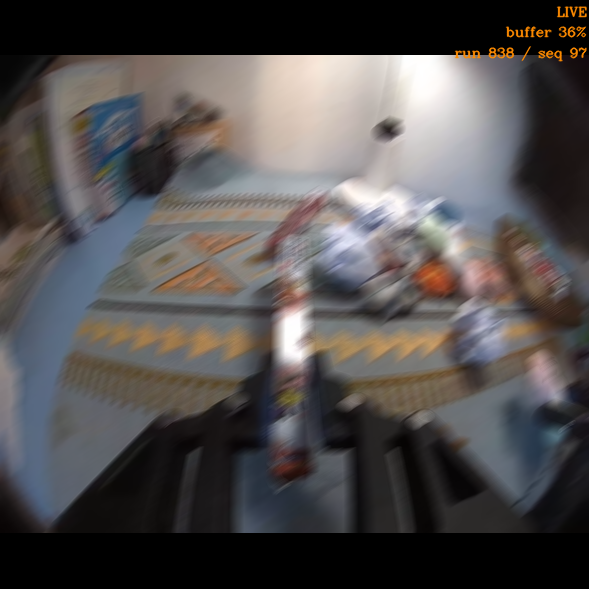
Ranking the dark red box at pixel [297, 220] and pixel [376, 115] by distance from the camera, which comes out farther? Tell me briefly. Pixel [376, 115] sits farther back.
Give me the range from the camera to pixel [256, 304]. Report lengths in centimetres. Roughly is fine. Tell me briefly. About 18 centimetres.
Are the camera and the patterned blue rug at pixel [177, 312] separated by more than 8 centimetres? yes
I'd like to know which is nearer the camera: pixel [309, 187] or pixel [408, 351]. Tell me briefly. Pixel [408, 351] is closer.
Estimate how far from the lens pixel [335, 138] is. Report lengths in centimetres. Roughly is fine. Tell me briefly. I'd say 33 centimetres.
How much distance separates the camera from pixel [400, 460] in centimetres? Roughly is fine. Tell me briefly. Looks like 6 centimetres.
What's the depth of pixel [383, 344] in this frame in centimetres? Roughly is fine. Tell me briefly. Roughly 17 centimetres from the viewpoint.
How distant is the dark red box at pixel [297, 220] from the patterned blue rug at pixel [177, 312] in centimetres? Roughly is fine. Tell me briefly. I'd say 16 centimetres.
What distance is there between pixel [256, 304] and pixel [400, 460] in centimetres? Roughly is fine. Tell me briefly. 15 centimetres
